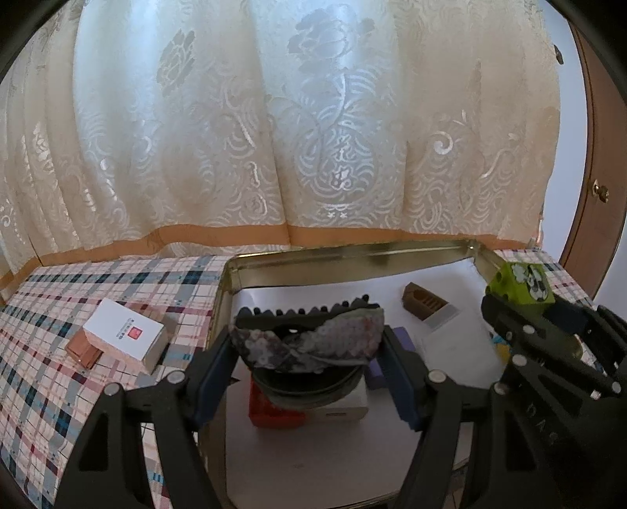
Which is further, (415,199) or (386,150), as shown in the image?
(415,199)

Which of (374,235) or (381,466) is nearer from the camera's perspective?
(381,466)

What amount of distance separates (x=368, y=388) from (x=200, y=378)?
118mm

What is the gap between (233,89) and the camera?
0.180m

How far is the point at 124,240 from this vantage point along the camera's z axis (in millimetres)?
282

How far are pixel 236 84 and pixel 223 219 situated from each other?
16.6 centimetres

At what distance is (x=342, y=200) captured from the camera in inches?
10.70

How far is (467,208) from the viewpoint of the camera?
0.895 ft

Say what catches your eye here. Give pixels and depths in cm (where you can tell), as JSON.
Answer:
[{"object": "cream lace curtain", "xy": [313, 137]}, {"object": "gold metal tray", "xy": [352, 257], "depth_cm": 23.4}]

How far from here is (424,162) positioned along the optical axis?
246mm

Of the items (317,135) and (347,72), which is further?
(317,135)

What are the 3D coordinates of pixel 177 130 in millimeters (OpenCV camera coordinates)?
(-153, -164, 220)

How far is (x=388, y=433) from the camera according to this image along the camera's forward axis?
0.120 metres

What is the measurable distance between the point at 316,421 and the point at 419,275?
0.191 meters

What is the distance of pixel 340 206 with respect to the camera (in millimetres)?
277

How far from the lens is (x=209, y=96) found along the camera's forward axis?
0.606 feet

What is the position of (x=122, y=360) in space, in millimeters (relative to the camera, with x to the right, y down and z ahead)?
(-153, 76, 144)

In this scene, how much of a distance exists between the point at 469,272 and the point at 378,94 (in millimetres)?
228
